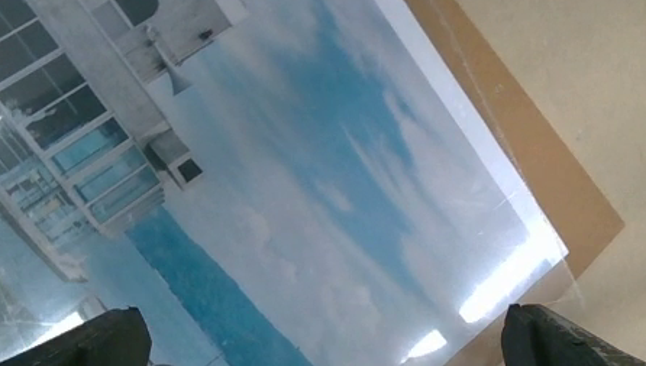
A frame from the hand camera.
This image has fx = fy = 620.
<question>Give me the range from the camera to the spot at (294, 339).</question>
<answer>0.318m</answer>
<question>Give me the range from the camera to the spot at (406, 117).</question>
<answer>0.340m</answer>
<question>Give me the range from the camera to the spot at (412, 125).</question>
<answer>0.341m</answer>
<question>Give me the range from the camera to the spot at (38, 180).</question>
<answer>0.295m</answer>
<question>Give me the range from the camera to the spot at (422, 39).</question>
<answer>0.345m</answer>
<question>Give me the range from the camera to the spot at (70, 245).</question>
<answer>0.296m</answer>
